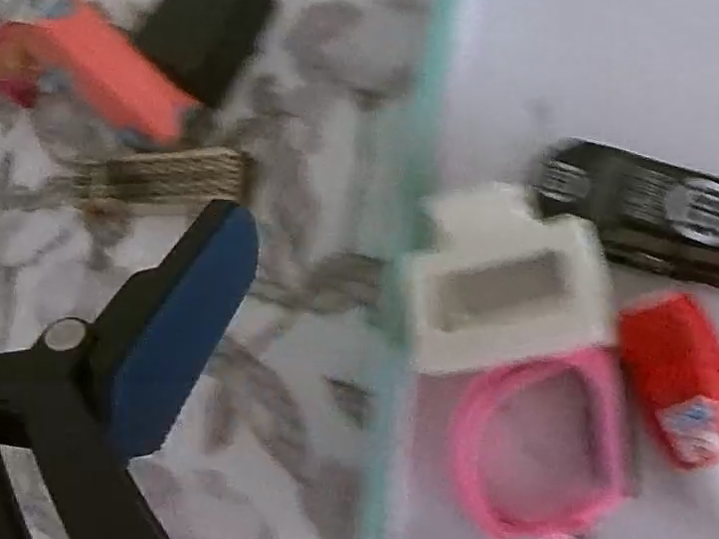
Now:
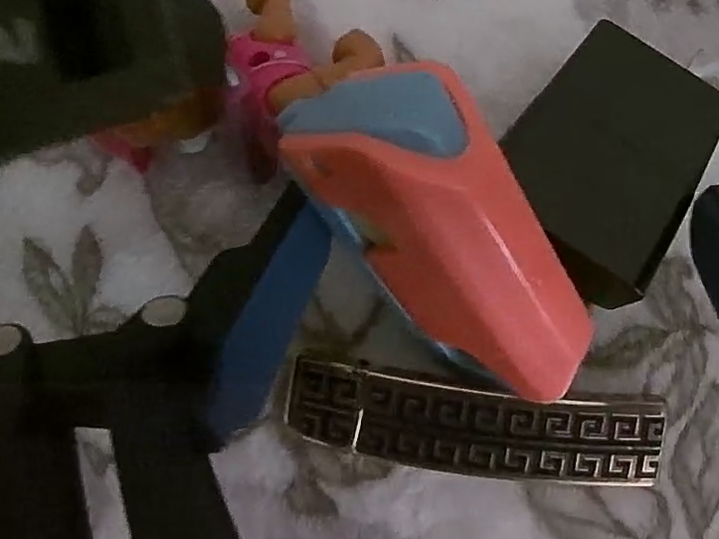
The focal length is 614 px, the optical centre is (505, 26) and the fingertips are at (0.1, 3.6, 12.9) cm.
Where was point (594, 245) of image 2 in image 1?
[176, 59]
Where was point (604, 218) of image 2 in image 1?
[178, 44]
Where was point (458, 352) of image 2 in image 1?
[135, 134]
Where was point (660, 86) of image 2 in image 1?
out of view
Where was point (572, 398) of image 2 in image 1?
[188, 151]
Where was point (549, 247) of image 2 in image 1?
[148, 64]
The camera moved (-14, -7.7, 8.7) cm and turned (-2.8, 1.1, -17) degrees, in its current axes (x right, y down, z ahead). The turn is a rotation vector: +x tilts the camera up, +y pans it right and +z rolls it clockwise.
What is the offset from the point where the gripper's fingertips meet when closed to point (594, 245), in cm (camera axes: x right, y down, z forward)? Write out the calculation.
Match in image 1: (176, 59)
Lens distortion: too large to triangulate
Depth ≈ 11.0 cm
Right of the camera ≈ 1.7 cm
Down from the camera ≈ 4.1 cm
Offset = (right, down, depth) - fingertips = (1.7, 4.1, 11.0) - (0.1, 3.6, 12.9) = (1.6, 0.5, -1.9) cm
Between the fingers? yes
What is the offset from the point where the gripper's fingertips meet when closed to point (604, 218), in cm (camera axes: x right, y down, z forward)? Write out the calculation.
Match in image 1: (178, 44)
Lens distortion: too large to triangulate
Depth ≈ 11.4 cm
Right of the camera = (x - centre x) · depth / focal length = (604 - 505) · 11.4 / 614 = 1.8 cm
Down from the camera = (y - centre y) · depth / focal length = (218 - 26) · 11.4 / 614 = 3.6 cm
Offset = (right, down, depth) - fingertips = (1.8, 3.6, 11.4) - (0.1, 3.6, 12.9) = (1.7, 0.0, -1.5) cm
Between the fingers? yes
